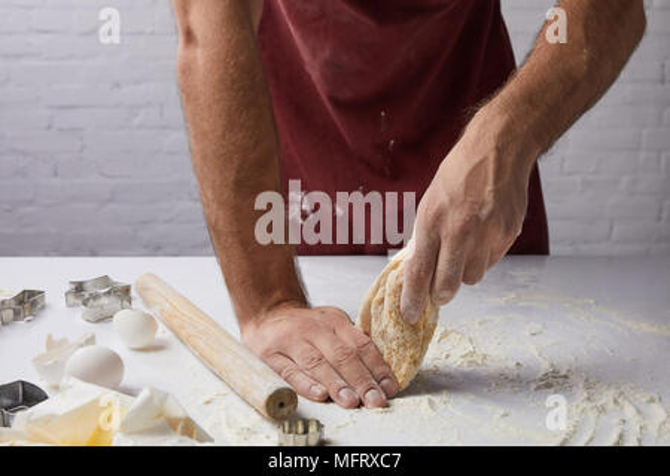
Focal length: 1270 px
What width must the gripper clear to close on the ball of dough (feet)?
I'd estimate 0.3 feet.
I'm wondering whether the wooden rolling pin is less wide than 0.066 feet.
no
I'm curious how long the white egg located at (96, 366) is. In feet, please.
0.2 feet, roughly.
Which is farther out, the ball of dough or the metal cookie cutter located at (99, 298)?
The metal cookie cutter lies farther out.
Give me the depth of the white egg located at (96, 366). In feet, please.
Around 4.4 feet.
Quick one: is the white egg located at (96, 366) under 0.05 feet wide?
no
